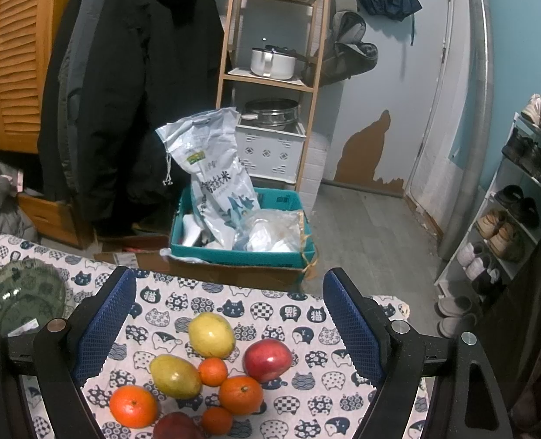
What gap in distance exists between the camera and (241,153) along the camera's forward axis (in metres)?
0.813

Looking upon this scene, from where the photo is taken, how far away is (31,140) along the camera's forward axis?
618 millimetres

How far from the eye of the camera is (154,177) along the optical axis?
68.1 centimetres

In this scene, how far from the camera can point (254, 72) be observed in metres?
0.774

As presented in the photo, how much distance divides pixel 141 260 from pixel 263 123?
61.4 cm

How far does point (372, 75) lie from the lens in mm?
1381

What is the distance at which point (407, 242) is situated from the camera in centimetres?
142.2

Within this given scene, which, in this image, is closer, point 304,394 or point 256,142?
point 304,394

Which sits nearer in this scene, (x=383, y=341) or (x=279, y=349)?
(x=383, y=341)

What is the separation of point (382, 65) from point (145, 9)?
1388 millimetres

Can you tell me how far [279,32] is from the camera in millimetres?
870

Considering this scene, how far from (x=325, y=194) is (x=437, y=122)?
0.942 metres

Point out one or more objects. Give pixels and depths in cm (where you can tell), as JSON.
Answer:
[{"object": "shoe rack", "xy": [509, 170]}, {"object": "wooden shelf rack", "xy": [269, 81], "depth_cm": 73.0}, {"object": "bowl", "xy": [15, 302], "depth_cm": 33.5}, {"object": "yellow lemon", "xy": [212, 335], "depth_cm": 36.9}, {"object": "red apple", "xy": [268, 359], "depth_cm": 34.7}, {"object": "dark red fruit", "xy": [180, 436]}]

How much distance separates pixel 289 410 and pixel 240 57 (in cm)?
110.9

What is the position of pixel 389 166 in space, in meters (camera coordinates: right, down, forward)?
(0.843, -0.354, 1.732)

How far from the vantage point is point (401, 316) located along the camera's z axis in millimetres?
478

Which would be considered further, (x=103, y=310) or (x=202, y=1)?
(x=202, y=1)

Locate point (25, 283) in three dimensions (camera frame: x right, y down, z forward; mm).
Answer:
(-494, 148, 372)
